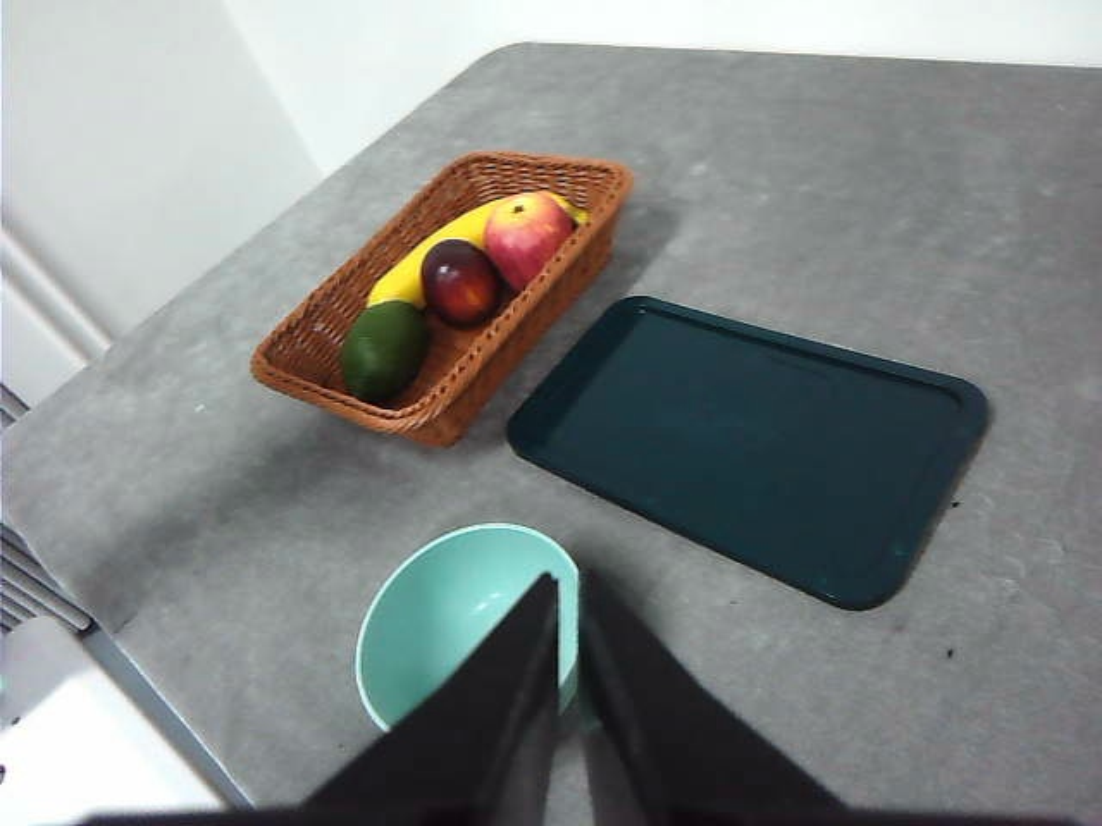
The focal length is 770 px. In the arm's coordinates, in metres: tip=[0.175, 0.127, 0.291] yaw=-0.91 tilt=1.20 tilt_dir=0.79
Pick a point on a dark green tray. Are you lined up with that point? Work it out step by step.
Dark green tray: pixel (801, 456)
Spot straight below the gripper: below the picture
Offset right in the picture ≈ 0.060 m
Offset up in the picture ≈ 0.247 m
Picture right, in the arm's axes = (cos(yaw), sin(yaw)) = (cos(-0.91), sin(-0.91)) = (0.614, -0.790)
Picture up, in the arm's axes = (-sin(yaw), cos(yaw)) = (0.790, 0.614)
Move = offset right × picture right + offset up × picture up = 0.060 × (0.614, -0.790) + 0.247 × (0.790, 0.614) = (0.232, 0.104) m
Target = tip + move = (0.175, 0.127) + (0.232, 0.104) = (0.407, 0.231) m
Length of the move = √(0.232² + 0.104²) = 0.254 m
Lined up (within 0.02 m)? 0.254 ≥ 0.02, so no
